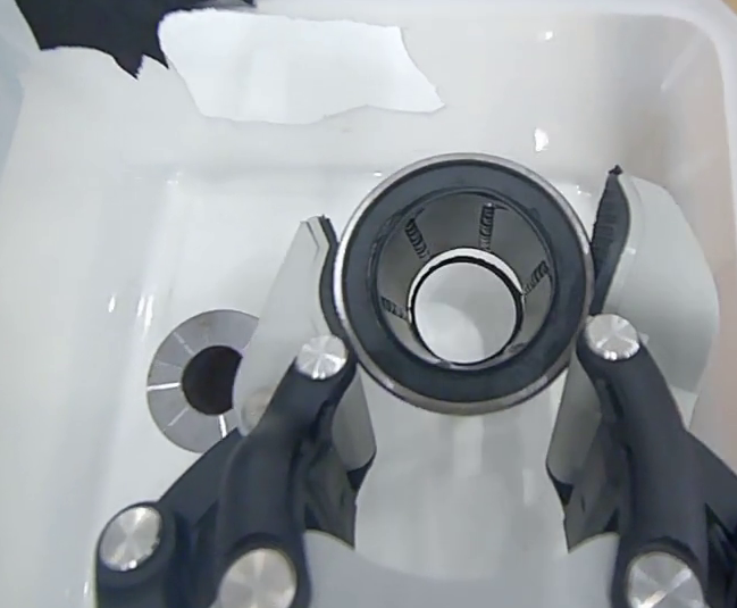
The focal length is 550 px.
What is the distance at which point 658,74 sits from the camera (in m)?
0.126

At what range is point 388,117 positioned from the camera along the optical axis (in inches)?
6.87

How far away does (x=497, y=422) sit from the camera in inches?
7.72

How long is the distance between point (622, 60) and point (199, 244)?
0.170 meters

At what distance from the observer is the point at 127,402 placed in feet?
0.726

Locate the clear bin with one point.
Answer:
(731, 117)

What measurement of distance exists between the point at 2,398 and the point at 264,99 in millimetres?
115

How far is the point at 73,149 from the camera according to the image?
19.4 cm

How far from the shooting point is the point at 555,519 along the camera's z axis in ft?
0.616

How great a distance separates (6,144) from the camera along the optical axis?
0.166 m

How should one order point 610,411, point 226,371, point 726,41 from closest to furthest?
point 610,411
point 726,41
point 226,371

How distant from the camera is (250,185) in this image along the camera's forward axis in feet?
0.743

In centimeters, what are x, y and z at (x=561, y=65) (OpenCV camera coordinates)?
(5.0, -6.4, 13.4)

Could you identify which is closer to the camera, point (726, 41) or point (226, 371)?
point (726, 41)

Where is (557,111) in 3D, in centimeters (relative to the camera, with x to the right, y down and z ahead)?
(5.7, -6.0, 15.9)

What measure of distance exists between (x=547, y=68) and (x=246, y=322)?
0.360 ft
